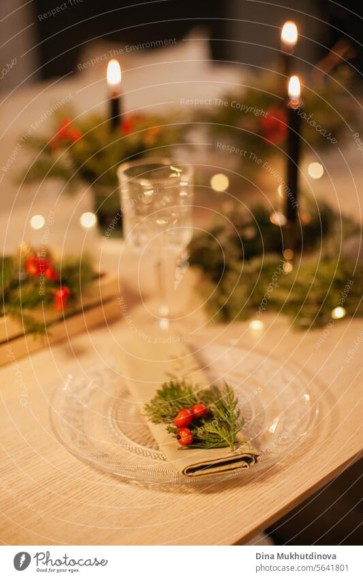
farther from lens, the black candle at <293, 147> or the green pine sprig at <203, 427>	black candle
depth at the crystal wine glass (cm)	109.0
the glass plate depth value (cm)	92.3
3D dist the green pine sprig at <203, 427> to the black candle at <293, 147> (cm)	41.9
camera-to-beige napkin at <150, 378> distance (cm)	99.5
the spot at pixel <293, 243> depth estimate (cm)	122.2
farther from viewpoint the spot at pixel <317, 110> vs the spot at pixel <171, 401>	spot at pixel <317, 110>
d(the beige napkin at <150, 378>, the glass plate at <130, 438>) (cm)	9.1
